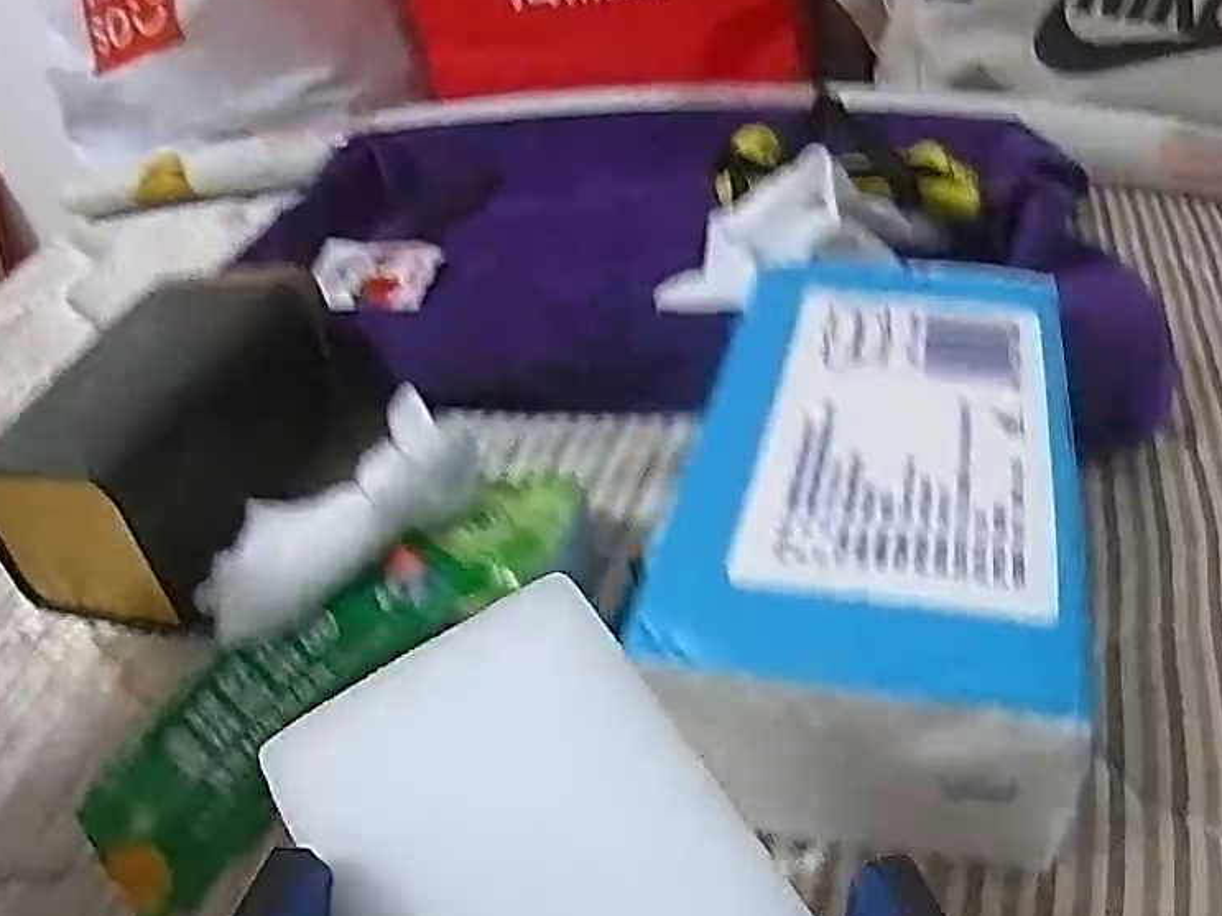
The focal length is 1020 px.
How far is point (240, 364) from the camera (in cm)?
30.0
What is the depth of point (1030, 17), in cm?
40.7
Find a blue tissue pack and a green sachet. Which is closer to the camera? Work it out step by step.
Blue tissue pack: pixel (860, 615), depth ≈ 18.1 cm
Green sachet: pixel (175, 809), depth ≈ 24.1 cm
Depths: 18.1 < 24.1
Closer to the camera: blue tissue pack
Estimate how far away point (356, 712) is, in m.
0.13
